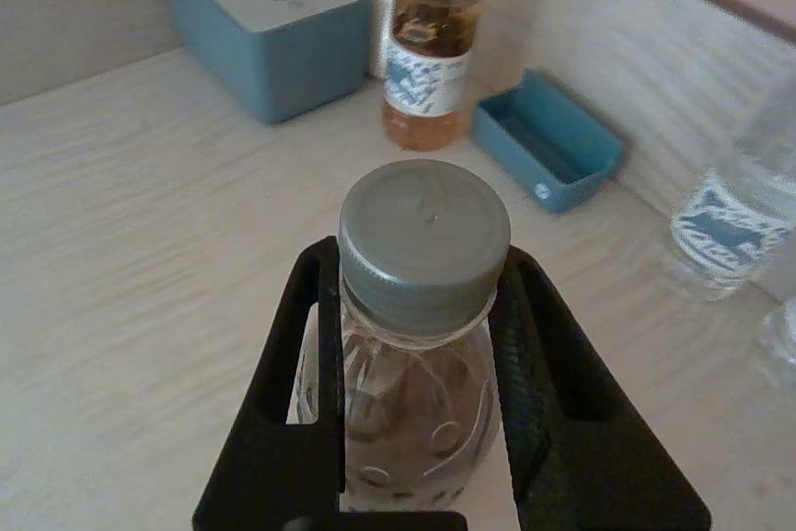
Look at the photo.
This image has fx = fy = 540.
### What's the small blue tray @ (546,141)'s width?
3.0 inches

